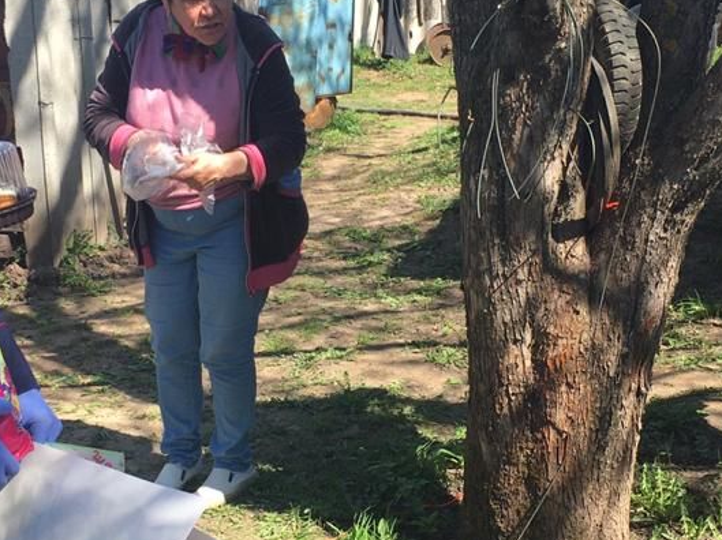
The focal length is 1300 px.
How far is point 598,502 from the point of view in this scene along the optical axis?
3.65m

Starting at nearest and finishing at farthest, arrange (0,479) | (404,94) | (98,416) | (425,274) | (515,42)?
(0,479) < (515,42) < (98,416) < (425,274) < (404,94)

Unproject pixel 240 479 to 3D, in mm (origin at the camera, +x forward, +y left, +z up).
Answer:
(4512, 417, -729)

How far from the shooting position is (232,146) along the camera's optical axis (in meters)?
4.12

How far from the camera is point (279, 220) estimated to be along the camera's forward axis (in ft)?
13.7

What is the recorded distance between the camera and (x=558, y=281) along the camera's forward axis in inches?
137

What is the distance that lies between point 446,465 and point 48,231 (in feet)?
13.8

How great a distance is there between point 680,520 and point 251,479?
4.84 feet

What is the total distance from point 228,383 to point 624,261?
1.52 meters

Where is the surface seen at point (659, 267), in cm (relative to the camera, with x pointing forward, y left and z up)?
(350, -80, 0)

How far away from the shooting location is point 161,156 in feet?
12.8

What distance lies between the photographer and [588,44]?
3.21 meters

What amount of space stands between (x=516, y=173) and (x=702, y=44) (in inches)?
23.6

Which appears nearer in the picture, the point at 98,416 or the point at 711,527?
the point at 711,527

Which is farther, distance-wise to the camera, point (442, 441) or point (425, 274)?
point (425, 274)

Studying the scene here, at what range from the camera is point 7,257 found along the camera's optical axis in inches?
306

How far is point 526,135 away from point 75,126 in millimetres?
5208

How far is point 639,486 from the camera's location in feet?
14.0

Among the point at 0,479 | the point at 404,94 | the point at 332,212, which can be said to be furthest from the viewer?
the point at 404,94

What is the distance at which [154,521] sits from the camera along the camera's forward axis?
1.99 m

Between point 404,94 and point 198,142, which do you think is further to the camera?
point 404,94

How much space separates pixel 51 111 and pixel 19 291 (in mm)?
1168

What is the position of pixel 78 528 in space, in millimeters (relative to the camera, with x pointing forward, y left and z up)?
(2022, 440, -403)
